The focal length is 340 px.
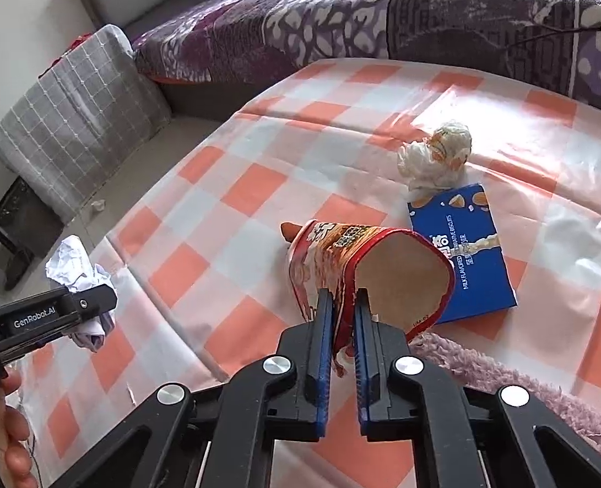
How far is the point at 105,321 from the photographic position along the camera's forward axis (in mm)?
211

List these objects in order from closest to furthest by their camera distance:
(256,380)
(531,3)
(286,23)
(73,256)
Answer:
(256,380), (73,256), (531,3), (286,23)

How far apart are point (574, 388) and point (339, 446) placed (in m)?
0.138

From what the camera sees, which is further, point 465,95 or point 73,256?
point 465,95

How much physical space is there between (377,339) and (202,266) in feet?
0.778

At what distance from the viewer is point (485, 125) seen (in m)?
0.261

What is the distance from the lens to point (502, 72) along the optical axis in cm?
31.7

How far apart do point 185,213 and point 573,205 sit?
363 mm

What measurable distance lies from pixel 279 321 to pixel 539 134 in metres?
0.269

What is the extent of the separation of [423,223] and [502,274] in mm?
64

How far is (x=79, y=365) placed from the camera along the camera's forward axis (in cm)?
28.9

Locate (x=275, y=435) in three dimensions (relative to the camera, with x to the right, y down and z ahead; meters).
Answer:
(-0.007, 0.041, 0.065)

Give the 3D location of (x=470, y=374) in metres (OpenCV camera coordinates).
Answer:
(0.086, 0.071, 0.153)

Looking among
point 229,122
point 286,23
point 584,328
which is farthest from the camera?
point 286,23

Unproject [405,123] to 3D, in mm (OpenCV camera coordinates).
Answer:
(97, -113, 293)

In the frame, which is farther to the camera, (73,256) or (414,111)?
(414,111)

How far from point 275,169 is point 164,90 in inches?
44.66

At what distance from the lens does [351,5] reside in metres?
0.422

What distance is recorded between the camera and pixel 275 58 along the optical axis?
595mm

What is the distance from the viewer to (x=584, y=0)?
0.668 feet

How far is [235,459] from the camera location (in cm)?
4.9

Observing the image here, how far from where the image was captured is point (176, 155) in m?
1.061

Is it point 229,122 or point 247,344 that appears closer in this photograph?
point 247,344
